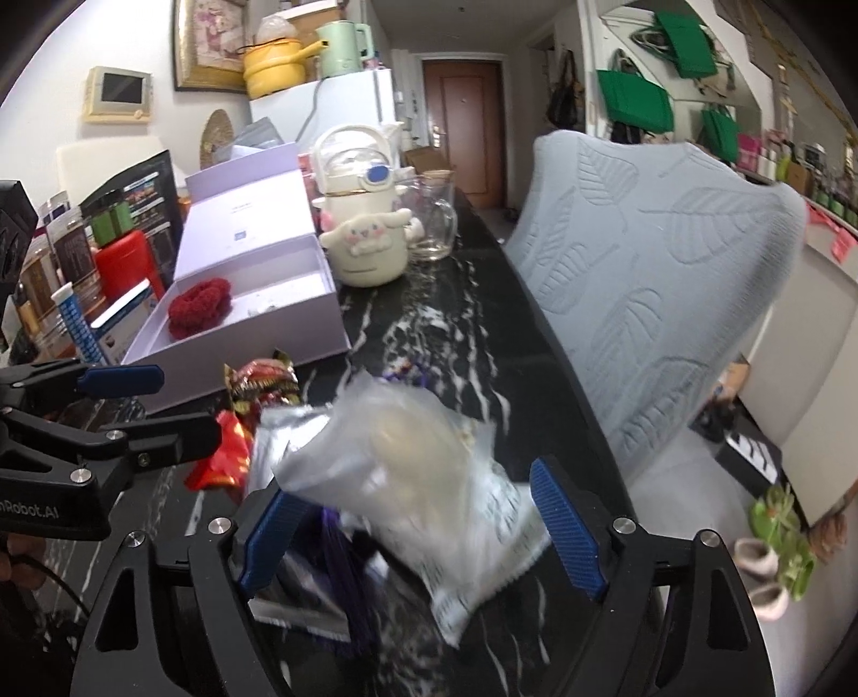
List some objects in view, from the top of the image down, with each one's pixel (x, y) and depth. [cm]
clear plastic bag: [260, 134], 54.1 cm
clear glass mug: [429, 196], 37.5 cm
lavender gift box: [249, 224], 41.9 cm
light blue chair: [649, 266], 25.1 cm
dark red scrunchie: [202, 308], 30.9 cm
purple tassel: [345, 573], 12.2 cm

